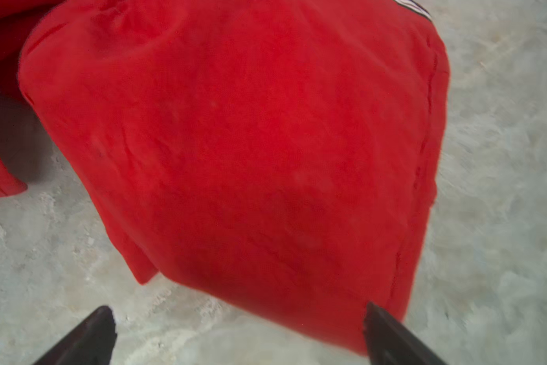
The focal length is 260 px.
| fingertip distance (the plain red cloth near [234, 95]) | 10 cm. |
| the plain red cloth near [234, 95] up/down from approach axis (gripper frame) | 6 cm up. |
